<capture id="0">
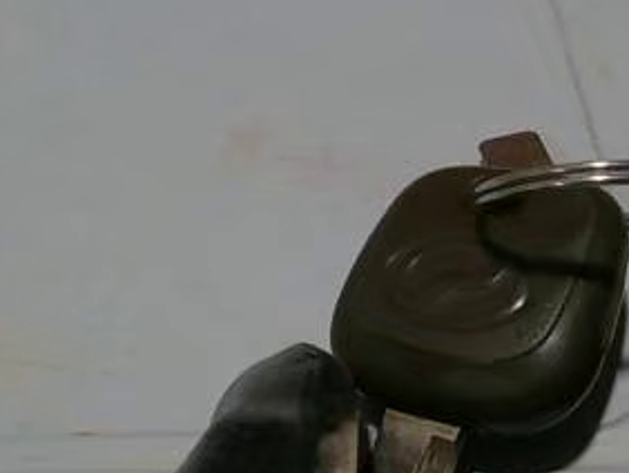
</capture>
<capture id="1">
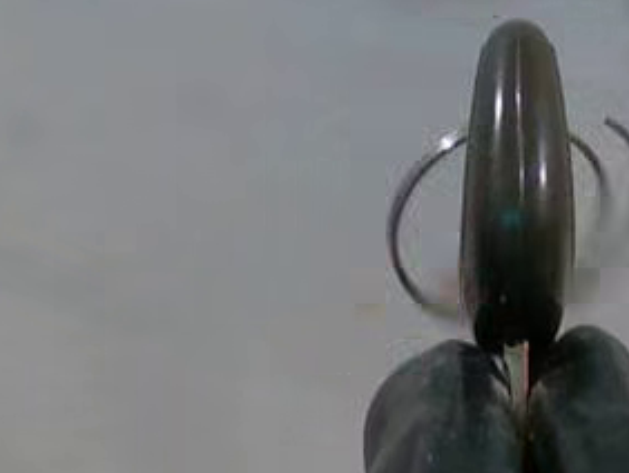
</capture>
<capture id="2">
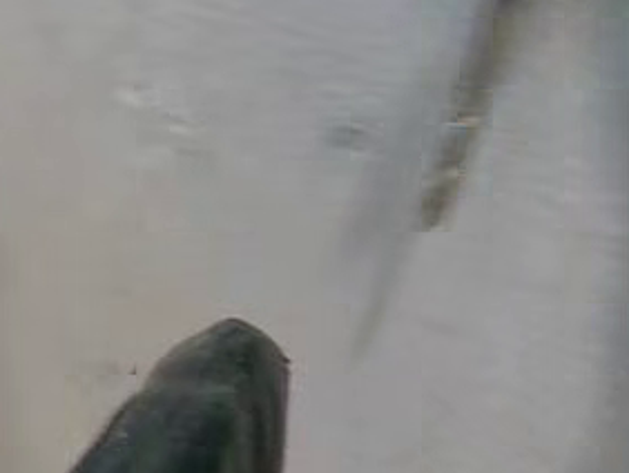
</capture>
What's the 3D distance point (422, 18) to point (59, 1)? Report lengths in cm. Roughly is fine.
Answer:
26cm
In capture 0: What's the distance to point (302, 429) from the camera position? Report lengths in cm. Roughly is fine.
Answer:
8cm
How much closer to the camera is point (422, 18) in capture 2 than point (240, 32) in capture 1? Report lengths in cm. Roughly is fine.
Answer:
31cm
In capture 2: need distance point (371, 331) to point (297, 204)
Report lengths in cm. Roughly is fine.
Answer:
4cm
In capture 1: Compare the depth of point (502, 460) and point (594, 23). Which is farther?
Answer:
point (594, 23)
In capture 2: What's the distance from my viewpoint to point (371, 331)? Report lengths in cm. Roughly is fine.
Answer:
21cm
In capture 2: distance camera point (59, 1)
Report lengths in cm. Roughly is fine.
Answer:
40cm
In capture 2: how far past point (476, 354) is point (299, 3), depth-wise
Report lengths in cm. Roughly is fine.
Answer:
4cm
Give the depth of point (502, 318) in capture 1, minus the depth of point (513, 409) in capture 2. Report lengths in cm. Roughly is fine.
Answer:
-8cm
